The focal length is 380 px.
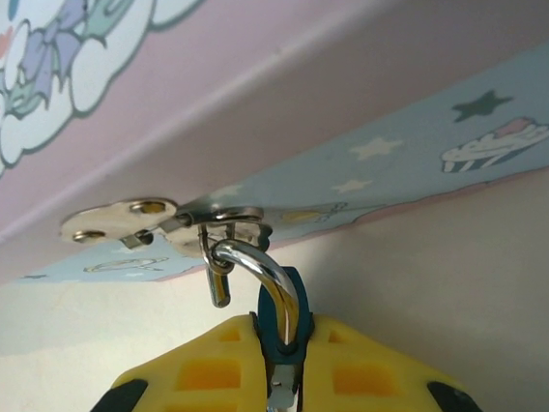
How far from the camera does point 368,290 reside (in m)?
0.102

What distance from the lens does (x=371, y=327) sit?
0.328 ft

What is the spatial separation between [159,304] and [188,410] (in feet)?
0.334

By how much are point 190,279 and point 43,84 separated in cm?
9.6

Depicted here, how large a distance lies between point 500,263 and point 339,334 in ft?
0.130

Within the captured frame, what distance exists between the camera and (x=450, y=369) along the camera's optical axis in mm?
87

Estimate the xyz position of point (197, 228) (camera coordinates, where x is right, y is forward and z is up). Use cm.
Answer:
(-1.6, 7.7, -0.5)

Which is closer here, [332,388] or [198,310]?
[332,388]

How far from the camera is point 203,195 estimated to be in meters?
0.066

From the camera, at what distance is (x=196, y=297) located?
0.142m

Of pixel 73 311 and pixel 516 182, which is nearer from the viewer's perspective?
pixel 516 182

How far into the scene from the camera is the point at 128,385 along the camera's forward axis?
6.3 centimetres

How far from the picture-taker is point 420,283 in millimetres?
94

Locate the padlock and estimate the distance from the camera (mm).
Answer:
[287, 324], 78 mm

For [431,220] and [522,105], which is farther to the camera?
[431,220]

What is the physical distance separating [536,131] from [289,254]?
0.074 metres

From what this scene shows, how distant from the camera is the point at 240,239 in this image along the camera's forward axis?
0.282 feet

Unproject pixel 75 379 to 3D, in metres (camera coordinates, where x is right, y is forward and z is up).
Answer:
(-0.098, 0.187, -0.085)
